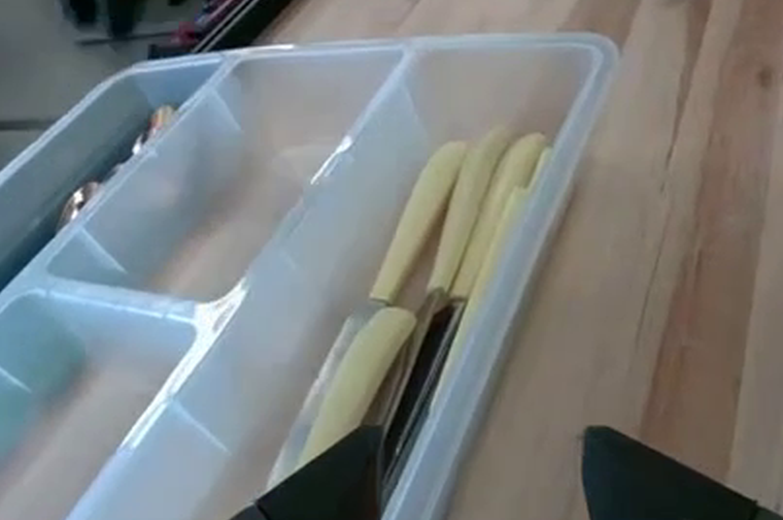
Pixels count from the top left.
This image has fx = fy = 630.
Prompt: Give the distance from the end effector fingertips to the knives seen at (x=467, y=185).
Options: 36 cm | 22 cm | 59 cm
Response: 22 cm

